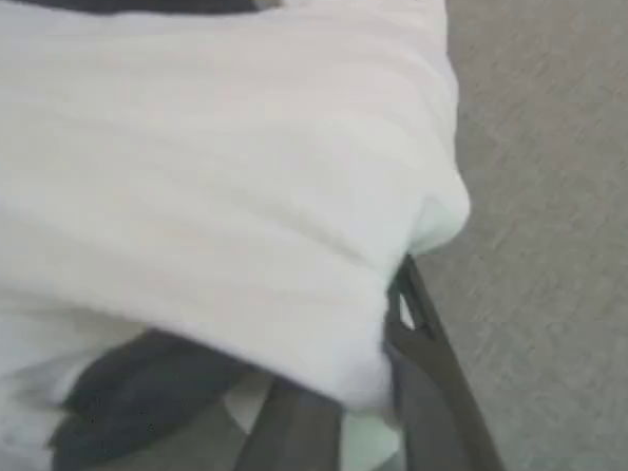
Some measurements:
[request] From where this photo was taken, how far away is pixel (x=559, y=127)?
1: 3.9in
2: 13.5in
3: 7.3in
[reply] 3
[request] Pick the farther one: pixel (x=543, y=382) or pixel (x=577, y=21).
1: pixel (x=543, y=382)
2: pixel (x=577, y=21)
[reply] 2
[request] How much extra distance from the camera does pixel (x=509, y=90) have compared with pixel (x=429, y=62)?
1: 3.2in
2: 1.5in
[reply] 2
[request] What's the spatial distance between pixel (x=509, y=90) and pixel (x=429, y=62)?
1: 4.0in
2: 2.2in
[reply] 2
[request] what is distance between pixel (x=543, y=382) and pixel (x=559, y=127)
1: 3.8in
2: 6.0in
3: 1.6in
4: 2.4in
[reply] 1
